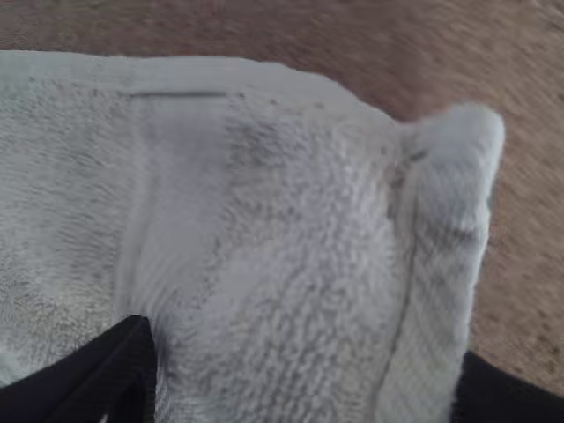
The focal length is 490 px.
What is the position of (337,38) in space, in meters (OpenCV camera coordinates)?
(0.010, -0.037, 0.090)

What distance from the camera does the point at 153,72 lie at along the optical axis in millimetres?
103

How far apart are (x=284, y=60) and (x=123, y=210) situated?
0.050 meters

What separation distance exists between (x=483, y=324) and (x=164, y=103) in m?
0.085

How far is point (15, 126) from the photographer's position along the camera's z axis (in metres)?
0.115

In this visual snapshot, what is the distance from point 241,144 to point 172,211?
0.072 ft

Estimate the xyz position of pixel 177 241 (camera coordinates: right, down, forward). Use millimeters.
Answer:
(-24, 4, 102)

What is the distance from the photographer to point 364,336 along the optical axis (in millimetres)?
90

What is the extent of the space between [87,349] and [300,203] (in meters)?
0.048

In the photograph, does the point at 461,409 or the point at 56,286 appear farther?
the point at 56,286

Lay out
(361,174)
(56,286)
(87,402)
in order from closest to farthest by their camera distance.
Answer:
(87,402) → (361,174) → (56,286)

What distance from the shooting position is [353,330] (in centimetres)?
9.0

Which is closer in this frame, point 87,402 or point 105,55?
point 87,402

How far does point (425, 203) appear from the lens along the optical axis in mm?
87

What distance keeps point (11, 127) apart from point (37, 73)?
0.018 metres

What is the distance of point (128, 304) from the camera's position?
10.7cm

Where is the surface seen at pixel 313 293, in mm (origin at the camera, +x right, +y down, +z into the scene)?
(5, 13, 91)

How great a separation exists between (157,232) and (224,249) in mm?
18

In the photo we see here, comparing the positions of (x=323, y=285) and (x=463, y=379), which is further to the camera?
(x=323, y=285)

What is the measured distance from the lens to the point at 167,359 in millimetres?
99

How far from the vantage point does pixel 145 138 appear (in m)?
0.104

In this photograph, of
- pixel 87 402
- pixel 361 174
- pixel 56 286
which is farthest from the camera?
pixel 56 286

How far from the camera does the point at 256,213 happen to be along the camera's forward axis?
0.313 feet
